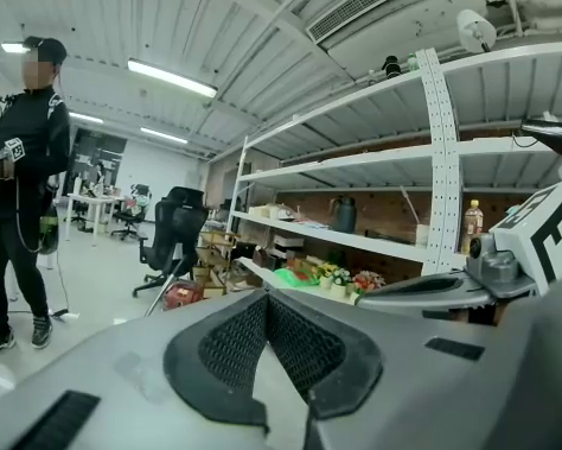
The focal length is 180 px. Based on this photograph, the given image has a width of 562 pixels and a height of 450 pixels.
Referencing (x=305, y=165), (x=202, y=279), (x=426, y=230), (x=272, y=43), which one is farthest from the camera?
(x=202, y=279)

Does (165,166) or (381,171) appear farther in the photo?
(165,166)

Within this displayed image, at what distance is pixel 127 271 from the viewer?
1.787 meters

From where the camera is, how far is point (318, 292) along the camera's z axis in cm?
116.1

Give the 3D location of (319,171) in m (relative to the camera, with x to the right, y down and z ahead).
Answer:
(0.284, -0.382, 1.255)

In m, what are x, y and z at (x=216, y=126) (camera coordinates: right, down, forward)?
(-1.491, -2.282, 3.619)

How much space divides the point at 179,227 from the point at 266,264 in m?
0.826

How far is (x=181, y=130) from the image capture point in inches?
150.40

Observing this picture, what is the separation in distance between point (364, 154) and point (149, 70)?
2.454 m

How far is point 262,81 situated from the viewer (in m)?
2.009

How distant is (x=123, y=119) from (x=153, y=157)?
156.5cm

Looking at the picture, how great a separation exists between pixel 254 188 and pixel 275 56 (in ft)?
6.569

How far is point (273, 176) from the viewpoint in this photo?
1527 millimetres

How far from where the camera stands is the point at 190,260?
5.281 feet

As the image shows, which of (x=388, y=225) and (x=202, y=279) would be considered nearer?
(x=388, y=225)

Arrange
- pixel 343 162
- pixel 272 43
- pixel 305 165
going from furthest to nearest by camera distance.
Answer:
pixel 272 43 > pixel 305 165 > pixel 343 162

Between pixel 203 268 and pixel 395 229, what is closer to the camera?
pixel 395 229

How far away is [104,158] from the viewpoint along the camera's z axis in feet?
11.838

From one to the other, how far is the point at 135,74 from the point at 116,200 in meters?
2.340

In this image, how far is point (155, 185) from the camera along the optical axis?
4.567 meters

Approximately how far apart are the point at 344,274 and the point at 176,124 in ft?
15.658

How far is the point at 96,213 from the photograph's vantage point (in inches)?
78.50

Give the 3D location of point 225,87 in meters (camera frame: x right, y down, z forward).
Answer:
(-0.806, -2.065, 2.151)
